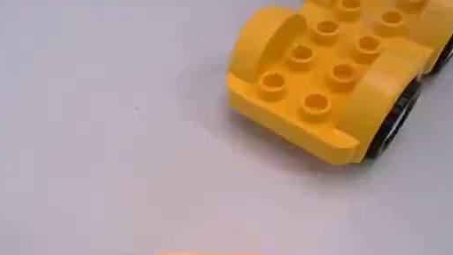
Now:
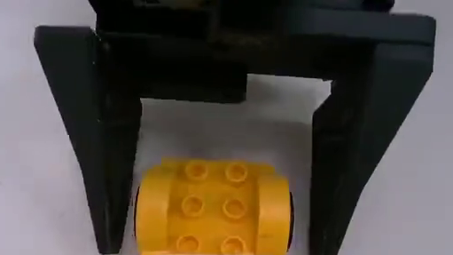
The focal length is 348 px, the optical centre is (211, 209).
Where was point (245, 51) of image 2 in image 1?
out of view
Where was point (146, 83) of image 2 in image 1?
out of view
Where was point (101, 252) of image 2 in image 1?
moved
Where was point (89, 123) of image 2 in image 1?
out of view
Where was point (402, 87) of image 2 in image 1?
out of view
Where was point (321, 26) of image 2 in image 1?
out of view
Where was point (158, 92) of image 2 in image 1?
out of view
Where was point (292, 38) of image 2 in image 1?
out of view
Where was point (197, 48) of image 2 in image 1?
out of view
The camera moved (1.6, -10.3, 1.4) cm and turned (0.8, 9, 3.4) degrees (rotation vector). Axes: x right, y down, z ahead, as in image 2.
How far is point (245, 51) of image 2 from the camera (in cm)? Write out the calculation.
In image 1: out of view, so can't triangulate
Estimated depth ≈ 12.3 cm
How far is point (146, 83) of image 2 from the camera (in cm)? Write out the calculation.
In image 1: out of view, so can't triangulate
Estimated depth ≈ 15.4 cm
